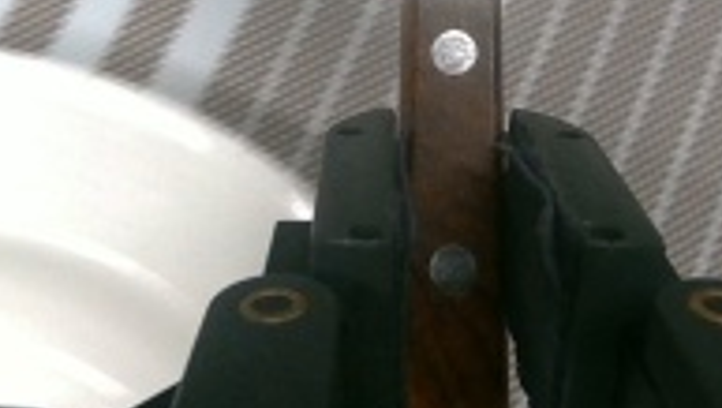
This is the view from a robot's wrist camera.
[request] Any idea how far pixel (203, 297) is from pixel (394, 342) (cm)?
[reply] 6.9 centimetres
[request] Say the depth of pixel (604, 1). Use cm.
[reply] 18.2 centimetres
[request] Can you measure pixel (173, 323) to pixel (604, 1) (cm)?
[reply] 11.7 centimetres
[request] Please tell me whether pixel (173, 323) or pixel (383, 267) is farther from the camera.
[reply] pixel (173, 323)
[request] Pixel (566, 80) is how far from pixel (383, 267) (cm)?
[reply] 11.6 centimetres
